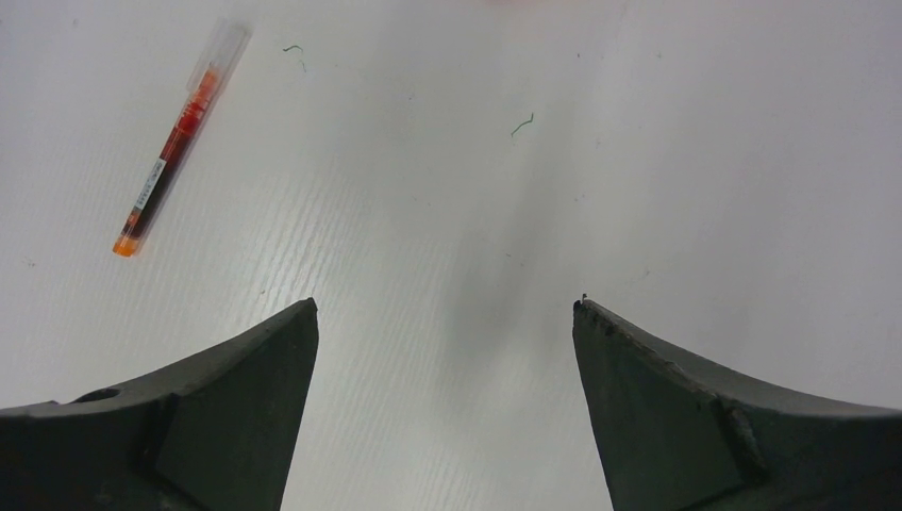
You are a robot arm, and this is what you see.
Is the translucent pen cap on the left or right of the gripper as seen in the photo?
Looks like left.
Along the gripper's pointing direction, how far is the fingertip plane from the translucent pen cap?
About 175 mm.
